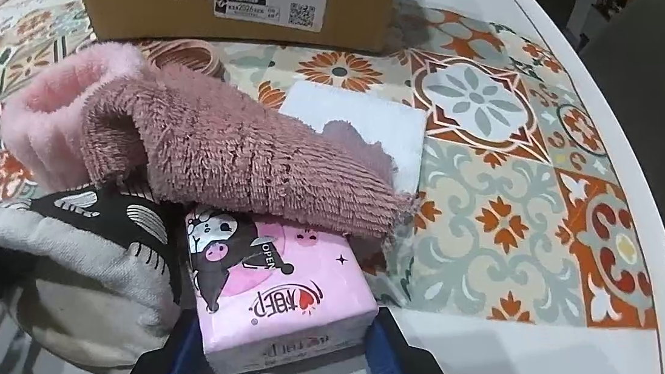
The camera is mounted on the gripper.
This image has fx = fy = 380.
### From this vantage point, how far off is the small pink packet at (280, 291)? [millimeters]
It's roughly 105 mm from the lens.

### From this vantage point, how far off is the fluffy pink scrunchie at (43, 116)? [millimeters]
It's roughly 131 mm from the lens.

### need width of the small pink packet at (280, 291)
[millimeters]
Probably around 49 mm.

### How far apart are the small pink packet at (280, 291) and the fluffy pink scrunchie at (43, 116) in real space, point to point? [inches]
I'd say 4.8 in.

